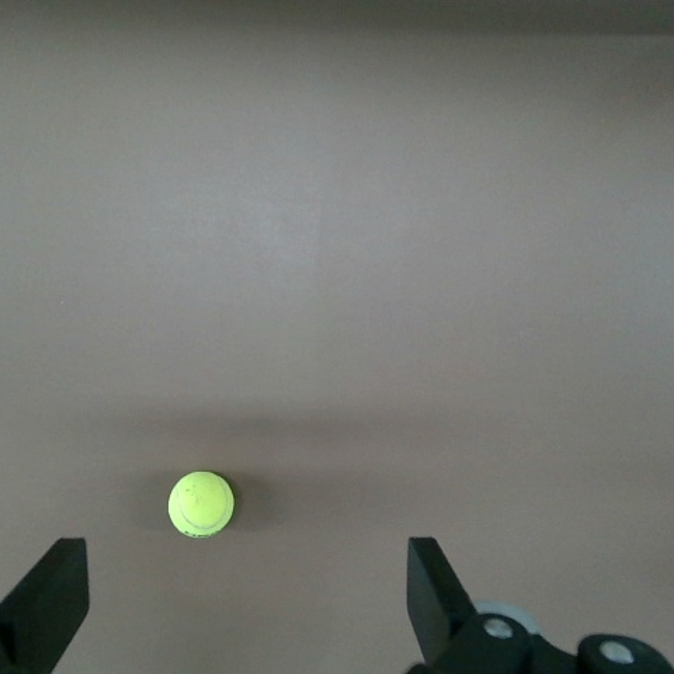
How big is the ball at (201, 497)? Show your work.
True span ≈ 6.3 cm
Edge pixels: (201, 472), (201, 537)
Span in the image = 537 - 472 = 65 px
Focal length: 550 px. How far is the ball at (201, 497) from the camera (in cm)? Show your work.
Distance = focal length · true span / span in the image = 550 · 6.3 / 65 = 53.3 cm
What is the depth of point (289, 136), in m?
0.563
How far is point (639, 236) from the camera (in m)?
0.574
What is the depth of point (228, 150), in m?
0.564
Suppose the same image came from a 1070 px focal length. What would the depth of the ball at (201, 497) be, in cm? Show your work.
Distance = focal length · true span / span in the image = 1070 · 6.3 / 65 = 103.7 cm
